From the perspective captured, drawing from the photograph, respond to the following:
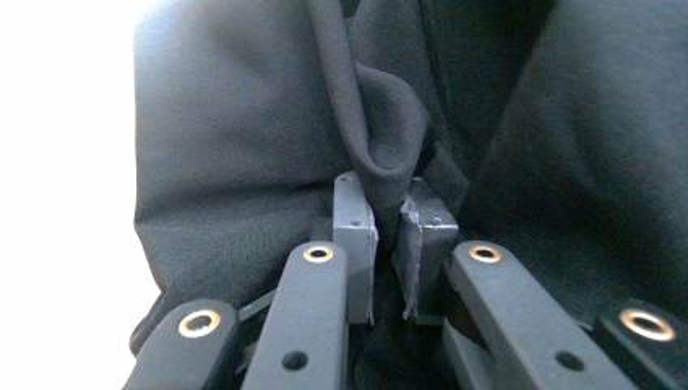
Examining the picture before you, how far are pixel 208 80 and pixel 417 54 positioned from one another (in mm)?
73

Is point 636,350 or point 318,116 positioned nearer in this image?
point 636,350

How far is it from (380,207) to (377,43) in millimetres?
66

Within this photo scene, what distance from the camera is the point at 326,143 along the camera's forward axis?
0.13m

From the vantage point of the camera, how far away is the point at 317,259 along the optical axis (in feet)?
0.23

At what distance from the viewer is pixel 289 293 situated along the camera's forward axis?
2.40 inches

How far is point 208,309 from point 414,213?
51 millimetres

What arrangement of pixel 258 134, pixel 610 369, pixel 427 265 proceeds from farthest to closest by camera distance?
pixel 258 134, pixel 427 265, pixel 610 369

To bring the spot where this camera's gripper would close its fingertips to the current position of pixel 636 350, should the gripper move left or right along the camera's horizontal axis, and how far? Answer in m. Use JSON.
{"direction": "right", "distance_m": 0.033}

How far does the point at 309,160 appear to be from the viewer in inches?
4.91

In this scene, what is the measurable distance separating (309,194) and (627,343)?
0.10 meters

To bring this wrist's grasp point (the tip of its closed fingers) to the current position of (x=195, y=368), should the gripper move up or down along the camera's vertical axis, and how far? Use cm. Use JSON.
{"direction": "down", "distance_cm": 2.3}

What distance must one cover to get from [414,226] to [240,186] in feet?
0.21

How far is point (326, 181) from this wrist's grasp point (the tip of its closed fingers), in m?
0.02

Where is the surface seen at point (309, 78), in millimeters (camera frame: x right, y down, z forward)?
(-12, -40, 121)

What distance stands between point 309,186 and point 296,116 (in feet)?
0.08

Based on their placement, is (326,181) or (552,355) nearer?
(552,355)

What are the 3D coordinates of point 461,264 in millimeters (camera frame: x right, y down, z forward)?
(22, 13, 67)

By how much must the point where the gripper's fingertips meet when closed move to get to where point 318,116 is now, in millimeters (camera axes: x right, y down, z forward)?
(-19, -30, 12)

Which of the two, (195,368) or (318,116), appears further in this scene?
(318,116)

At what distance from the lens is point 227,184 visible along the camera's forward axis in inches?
4.63

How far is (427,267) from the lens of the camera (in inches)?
3.19

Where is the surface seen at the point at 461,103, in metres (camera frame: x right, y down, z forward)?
(0.041, -0.032, 0.123)

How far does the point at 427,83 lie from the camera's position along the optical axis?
0.12 meters

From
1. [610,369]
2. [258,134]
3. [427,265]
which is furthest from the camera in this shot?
[258,134]

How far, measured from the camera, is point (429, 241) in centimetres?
7.9

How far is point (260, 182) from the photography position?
120mm
